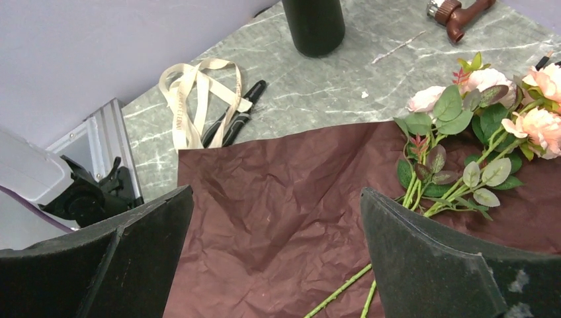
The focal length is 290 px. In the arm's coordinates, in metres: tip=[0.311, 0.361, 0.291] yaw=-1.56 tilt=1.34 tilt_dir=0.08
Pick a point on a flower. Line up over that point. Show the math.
Flower: pixel (538, 125)
Where the gripper would land: (345, 258)
Offset right in the picture ≈ 0.239 m
Offset up in the picture ≈ 0.127 m
Picture right, in the arm's axes = (cos(yaw), sin(yaw)) = (cos(-1.56), sin(-1.56)) = (0.011, -1.000)
Picture up, in the arm's axes = (-sin(yaw), cos(yaw)) = (1.000, 0.011)
Move = offset right × picture right + offset up × picture up = 0.239 × (0.011, -1.000) + 0.127 × (1.000, 0.011) = (0.130, -0.238) m
New position = tip + move = (0.311, 0.361) + (0.130, -0.238) = (0.441, 0.123) m
Distance to move = √(0.130² + (-0.238)²) = 0.271 m
Lined up before moving (within 0.02 m)? 0.271 ≥ 0.02, so no
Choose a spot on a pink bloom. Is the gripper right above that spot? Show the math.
Pink bloom: pixel (421, 103)
Where the gripper would land: (345, 258)
Offset right in the picture ≈ 0.127 m
Offset up in the picture ≈ 0.188 m
Picture right, in the arm's axes = (cos(yaw), sin(yaw)) = (cos(-1.56), sin(-1.56)) = (0.011, -1.000)
Picture up, in the arm's axes = (-sin(yaw), cos(yaw)) = (1.000, 0.011)
Move = offset right × picture right + offset up × picture up = 0.127 × (0.011, -1.000) + 0.188 × (1.000, 0.011) = (0.189, -0.125) m
New position = tip + move = (0.311, 0.361) + (0.189, -0.125) = (0.500, 0.236) m
Distance to move = √(0.189² + (-0.125)²) = 0.227 m
Lined up (within 0.02 m)? 0.227 ≥ 0.02, so no
